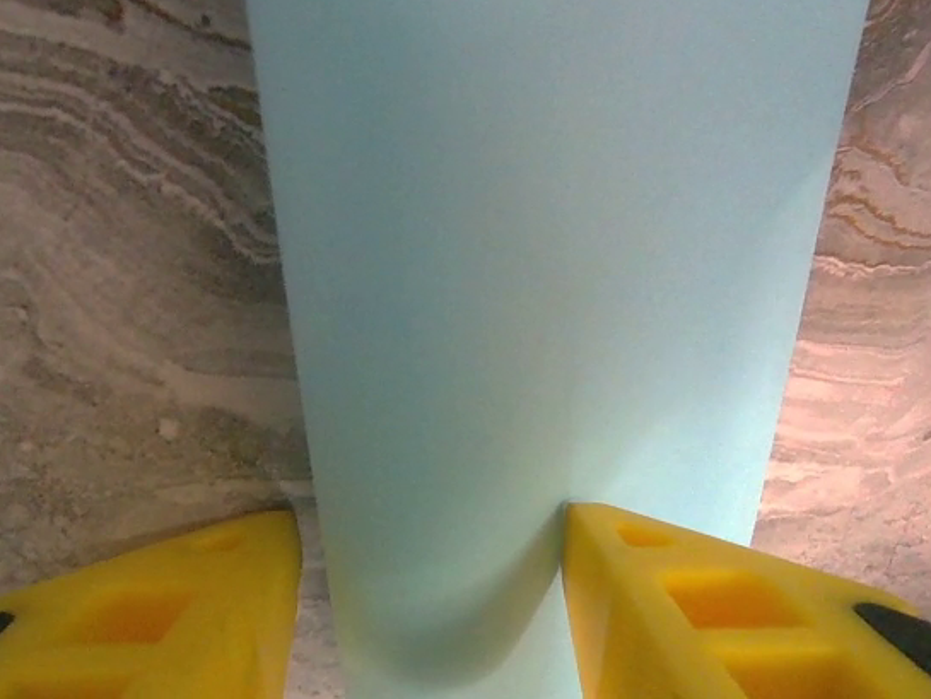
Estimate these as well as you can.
**Looking at the gripper, is the paper at (544, 219) off to its left or its right?**
Right.

**Guess how far the paper at (544, 219) is from the lens.**
Looks like 8.5 cm.

